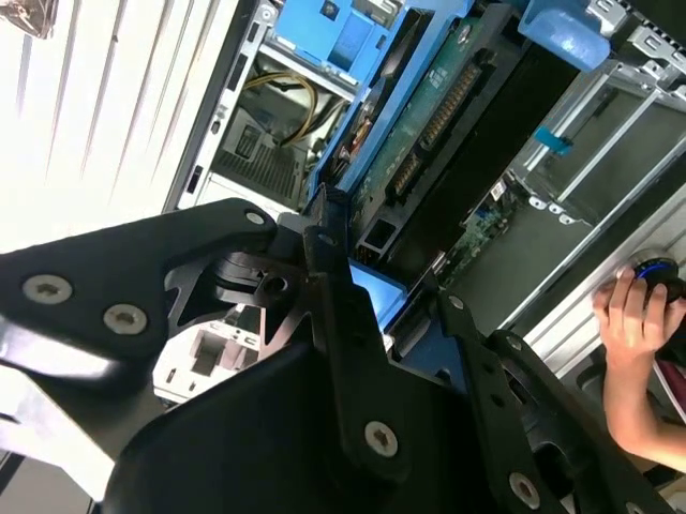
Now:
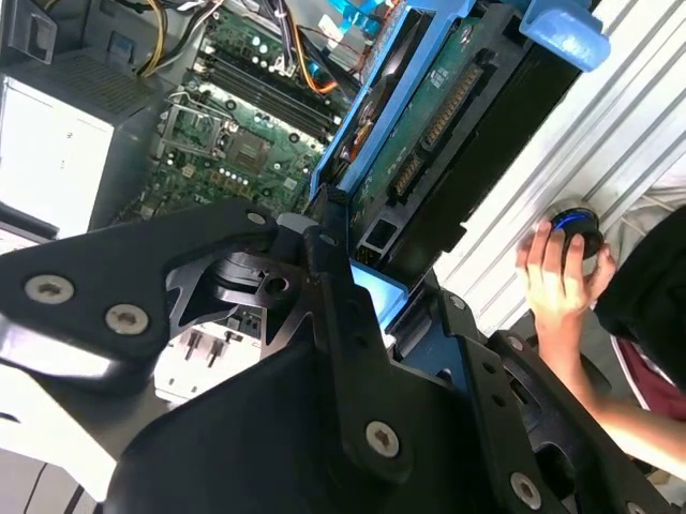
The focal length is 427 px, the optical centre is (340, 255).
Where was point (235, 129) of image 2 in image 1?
hidden
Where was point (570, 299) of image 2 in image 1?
[648, 341]
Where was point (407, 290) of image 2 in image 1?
moved
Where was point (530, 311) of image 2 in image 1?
[602, 345]
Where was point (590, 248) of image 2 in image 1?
[670, 295]
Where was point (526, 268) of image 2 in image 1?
[606, 310]
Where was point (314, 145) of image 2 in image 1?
hidden
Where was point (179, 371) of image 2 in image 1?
hidden
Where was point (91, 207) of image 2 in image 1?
hidden
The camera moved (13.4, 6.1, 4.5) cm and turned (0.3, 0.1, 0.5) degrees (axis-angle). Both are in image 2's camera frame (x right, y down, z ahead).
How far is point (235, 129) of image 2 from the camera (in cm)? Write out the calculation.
Match in image 1: hidden, so can't triangulate
Depth ≈ 46.2 cm
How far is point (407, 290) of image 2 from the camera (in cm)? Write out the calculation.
Match in image 1: it moved, so can't triangulate
Depth ≈ 13.4 cm
